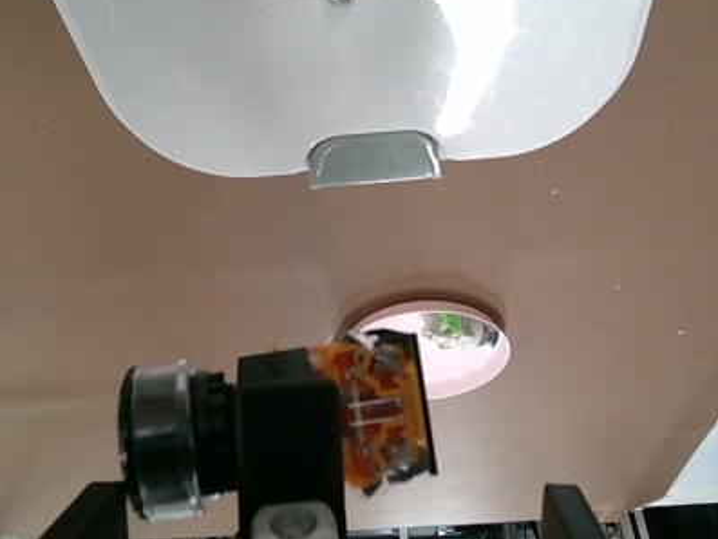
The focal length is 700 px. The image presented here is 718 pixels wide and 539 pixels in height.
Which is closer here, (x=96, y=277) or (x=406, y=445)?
(x=406, y=445)

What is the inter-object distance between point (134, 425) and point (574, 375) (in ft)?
2.432

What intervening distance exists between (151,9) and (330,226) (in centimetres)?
34.5

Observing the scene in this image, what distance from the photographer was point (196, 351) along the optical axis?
75.9cm

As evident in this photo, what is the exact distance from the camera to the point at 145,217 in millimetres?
589

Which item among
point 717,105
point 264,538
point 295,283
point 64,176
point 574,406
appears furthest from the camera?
point 574,406

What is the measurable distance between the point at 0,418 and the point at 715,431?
37.83 inches

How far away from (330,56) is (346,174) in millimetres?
65

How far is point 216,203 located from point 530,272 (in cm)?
30.0

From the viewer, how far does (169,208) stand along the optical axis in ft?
1.903

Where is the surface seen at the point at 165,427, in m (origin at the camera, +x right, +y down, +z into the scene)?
(-0.045, 0.036, 0.163)

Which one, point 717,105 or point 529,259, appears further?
point 529,259

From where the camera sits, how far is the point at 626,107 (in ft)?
1.669

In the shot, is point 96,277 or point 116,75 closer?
point 116,75

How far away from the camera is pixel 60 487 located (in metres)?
1.057

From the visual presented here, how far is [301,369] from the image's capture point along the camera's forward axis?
16.9cm

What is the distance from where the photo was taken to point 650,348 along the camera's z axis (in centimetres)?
78.5

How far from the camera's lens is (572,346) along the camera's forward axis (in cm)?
77.7

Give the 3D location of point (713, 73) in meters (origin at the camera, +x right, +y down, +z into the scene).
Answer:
(0.251, -0.139, 0.485)

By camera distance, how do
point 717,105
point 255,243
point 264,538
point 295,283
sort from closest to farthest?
point 264,538
point 717,105
point 255,243
point 295,283

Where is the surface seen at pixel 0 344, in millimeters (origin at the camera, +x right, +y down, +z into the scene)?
(-372, 78, 738)

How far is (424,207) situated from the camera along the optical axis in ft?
1.934

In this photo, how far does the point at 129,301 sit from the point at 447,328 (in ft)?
1.020
